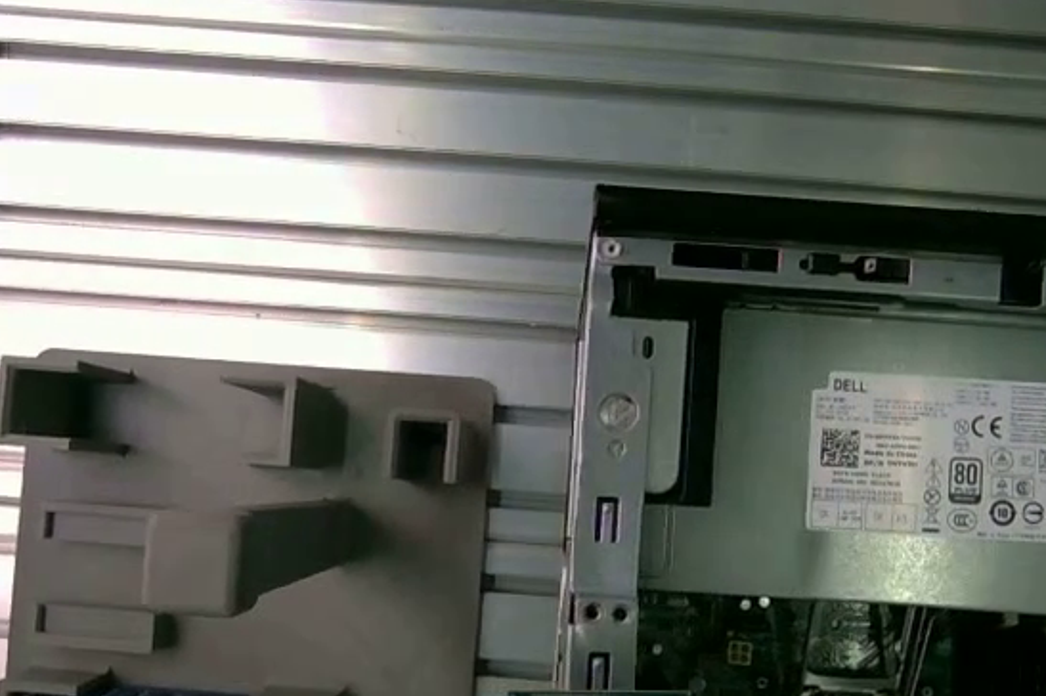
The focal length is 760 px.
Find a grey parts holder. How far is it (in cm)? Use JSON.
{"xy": [186, 565], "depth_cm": 21.2}
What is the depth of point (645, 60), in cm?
36.4
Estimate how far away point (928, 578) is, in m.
0.200
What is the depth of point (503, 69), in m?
0.364
